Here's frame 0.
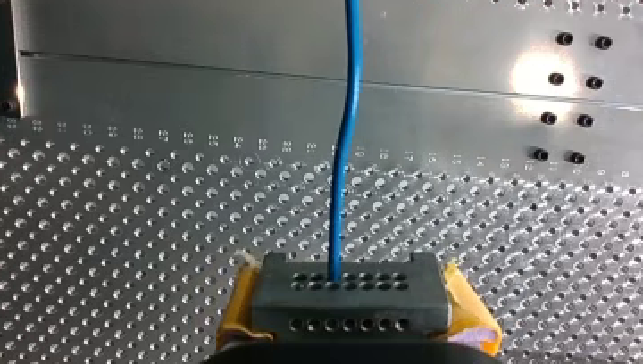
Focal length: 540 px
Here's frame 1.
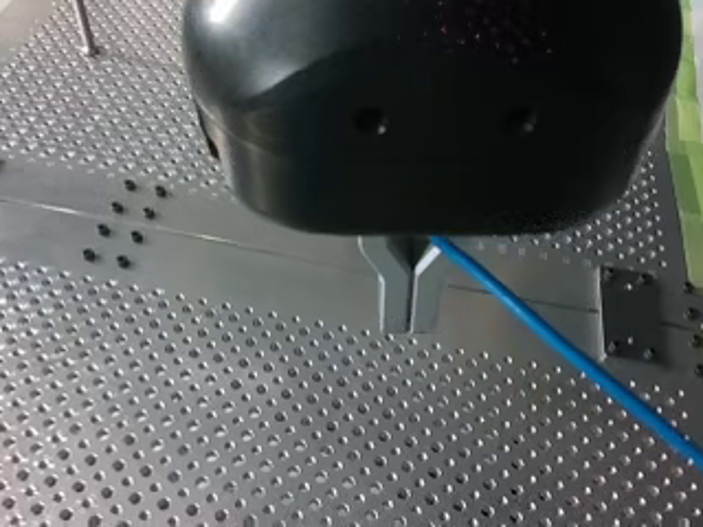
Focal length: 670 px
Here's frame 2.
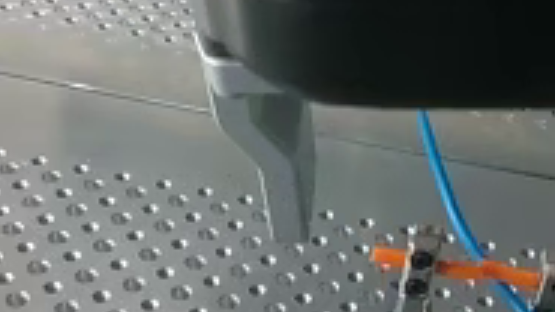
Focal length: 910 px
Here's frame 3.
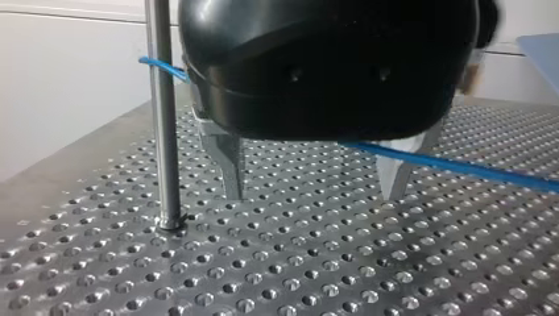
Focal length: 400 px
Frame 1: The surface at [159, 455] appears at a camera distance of 47.4 cm.
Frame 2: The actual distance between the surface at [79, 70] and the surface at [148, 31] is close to 6.1 cm.
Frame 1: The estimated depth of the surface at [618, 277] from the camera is 60.5 cm.
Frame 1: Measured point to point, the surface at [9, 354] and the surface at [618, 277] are 51.6 cm apart.
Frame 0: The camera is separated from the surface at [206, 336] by 48.8 cm.
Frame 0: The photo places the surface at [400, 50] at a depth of 41.9 cm.
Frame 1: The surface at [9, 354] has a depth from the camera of 51.7 cm.
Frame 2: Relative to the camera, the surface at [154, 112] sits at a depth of 50.2 cm.
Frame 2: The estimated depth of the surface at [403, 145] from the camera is 49.7 cm.
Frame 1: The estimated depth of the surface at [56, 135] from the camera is 68.0 cm.
